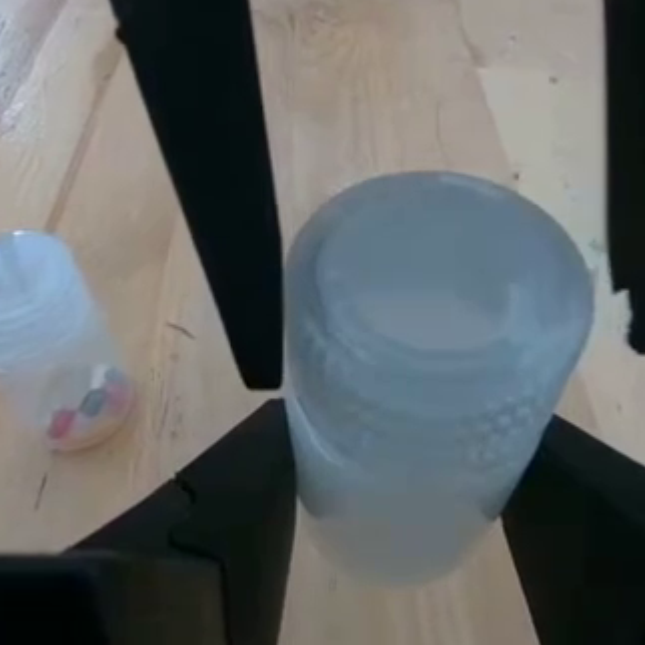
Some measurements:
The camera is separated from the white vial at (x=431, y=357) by 6.4 centimeters.
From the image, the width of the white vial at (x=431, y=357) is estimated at 3.2 centimeters.
